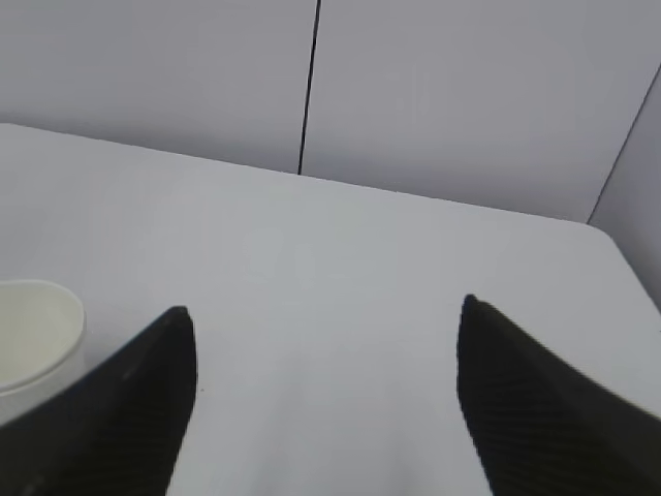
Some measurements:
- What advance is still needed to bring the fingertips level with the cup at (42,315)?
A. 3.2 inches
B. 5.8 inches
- B
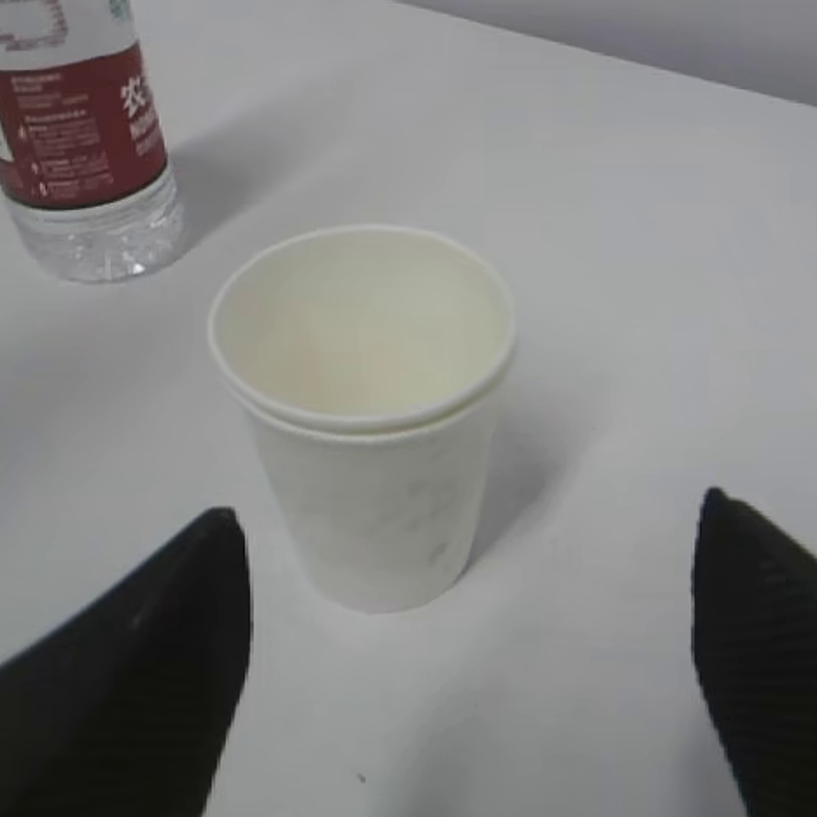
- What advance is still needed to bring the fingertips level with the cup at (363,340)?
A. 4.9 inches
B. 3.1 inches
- A
